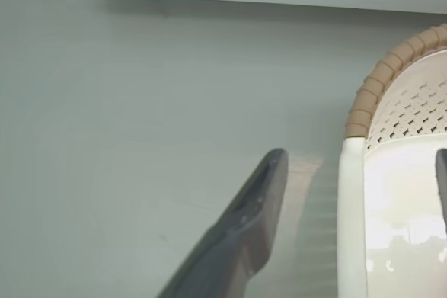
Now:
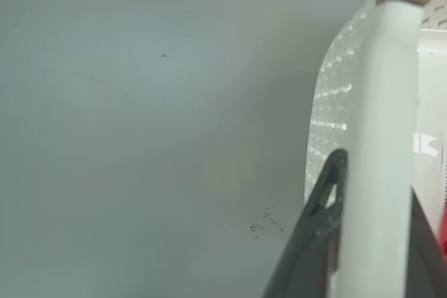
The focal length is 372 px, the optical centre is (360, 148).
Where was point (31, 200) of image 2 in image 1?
out of view
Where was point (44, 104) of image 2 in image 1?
out of view
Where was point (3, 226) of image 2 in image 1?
out of view
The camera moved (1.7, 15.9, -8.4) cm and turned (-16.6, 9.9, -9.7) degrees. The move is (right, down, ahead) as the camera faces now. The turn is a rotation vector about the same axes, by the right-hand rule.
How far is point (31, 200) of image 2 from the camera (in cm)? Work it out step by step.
In image 1: out of view, so can't triangulate
Estimated depth ≈ 30.4 cm
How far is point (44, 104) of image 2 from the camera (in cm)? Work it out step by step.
In image 1: out of view, so can't triangulate
Estimated depth ≈ 30.2 cm
